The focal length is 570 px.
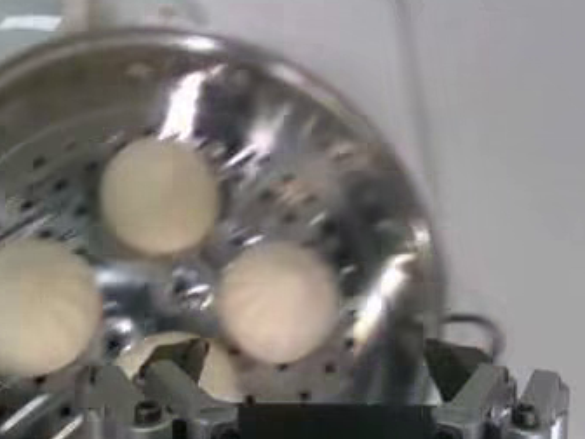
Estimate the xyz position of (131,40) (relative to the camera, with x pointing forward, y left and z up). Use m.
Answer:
(0.357, 0.102, 0.112)

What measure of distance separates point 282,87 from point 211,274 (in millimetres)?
135

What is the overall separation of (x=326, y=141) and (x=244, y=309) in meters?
0.13

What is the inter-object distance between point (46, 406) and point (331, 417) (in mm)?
223

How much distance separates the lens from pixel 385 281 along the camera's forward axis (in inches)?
14.34

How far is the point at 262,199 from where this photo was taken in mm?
397

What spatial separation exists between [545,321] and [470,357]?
1.092 feet

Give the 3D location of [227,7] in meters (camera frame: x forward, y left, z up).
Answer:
(0.659, 0.076, 0.246)

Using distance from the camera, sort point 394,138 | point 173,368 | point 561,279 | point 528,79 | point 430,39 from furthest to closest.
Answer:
point 430,39
point 394,138
point 528,79
point 561,279
point 173,368

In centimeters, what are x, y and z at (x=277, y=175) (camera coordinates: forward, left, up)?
(40.1, 1.1, 3.1)

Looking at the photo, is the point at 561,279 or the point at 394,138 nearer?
the point at 561,279

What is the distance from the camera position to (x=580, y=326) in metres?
0.45

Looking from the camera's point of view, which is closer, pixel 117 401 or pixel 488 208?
pixel 117 401

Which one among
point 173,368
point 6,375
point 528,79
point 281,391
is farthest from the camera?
point 528,79

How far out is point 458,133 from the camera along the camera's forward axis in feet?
2.18

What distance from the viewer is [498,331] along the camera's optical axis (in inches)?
21.61

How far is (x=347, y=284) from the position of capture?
376 mm

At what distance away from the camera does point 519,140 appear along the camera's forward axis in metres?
0.55

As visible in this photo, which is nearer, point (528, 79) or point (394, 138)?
point (528, 79)

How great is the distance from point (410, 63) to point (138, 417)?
638 mm

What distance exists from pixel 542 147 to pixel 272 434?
1.495 ft

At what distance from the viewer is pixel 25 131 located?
1.152 ft

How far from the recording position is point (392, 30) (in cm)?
72.3
